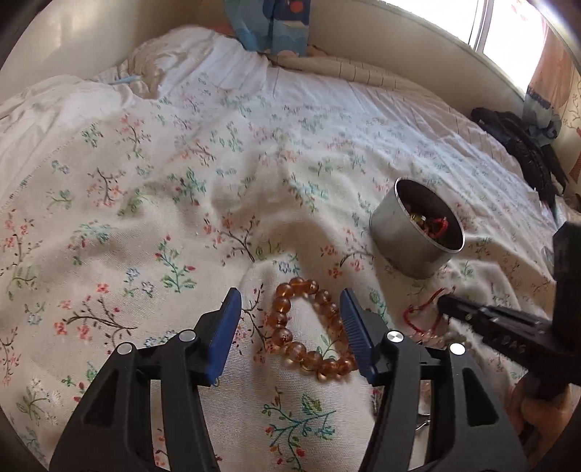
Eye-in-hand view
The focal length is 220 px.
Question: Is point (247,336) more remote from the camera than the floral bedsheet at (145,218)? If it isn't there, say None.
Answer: No.

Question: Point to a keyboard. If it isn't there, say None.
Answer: None

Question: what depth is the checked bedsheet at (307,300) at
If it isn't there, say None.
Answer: None

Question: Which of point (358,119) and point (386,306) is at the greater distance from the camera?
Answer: Point (358,119) is more distant.

